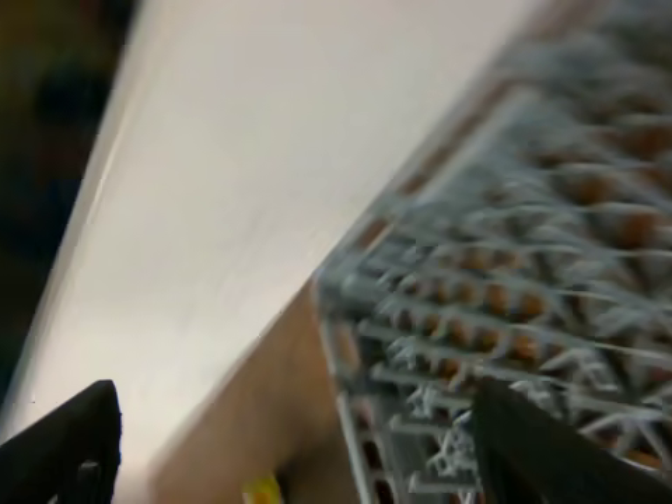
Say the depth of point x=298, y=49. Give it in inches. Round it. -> 20 in
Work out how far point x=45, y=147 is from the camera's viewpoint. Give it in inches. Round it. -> 50 in
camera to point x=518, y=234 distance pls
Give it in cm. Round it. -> 44 cm
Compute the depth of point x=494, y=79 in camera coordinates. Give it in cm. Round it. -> 43 cm
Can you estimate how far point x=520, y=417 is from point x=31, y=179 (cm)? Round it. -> 160 cm
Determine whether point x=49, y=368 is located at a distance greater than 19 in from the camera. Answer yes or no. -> yes
